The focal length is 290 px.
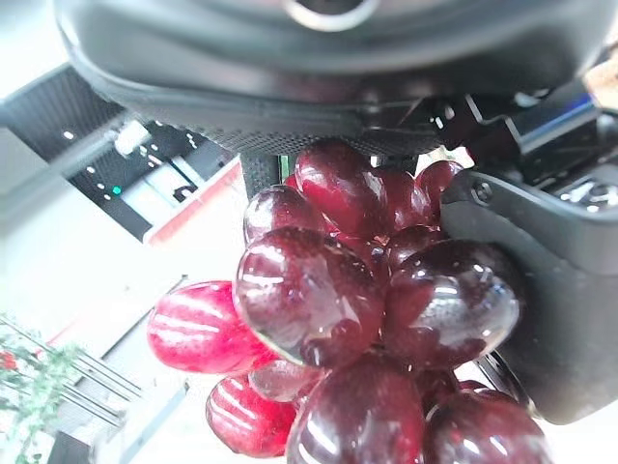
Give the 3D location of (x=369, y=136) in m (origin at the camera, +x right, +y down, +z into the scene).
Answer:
(0.012, -0.027, 0.076)

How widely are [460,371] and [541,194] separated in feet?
0.184

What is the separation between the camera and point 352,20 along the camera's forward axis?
1.63 inches

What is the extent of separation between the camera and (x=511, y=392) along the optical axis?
0.246 feet

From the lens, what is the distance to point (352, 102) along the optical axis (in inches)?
2.14

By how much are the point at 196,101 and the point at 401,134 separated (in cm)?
4.8

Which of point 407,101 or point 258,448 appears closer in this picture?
point 407,101

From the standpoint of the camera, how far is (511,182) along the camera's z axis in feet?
0.169

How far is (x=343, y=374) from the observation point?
0.063 meters

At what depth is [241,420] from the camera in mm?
84

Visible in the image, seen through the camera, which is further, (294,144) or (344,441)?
(294,144)

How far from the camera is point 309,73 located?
0.155ft

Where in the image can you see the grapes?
(328,308)

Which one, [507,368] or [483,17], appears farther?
[507,368]

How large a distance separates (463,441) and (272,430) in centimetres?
5.0

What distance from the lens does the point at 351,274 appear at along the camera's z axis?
6.1cm

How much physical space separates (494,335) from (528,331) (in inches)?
0.44

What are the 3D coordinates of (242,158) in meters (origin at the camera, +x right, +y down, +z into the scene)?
(-0.028, -0.029, 0.100)
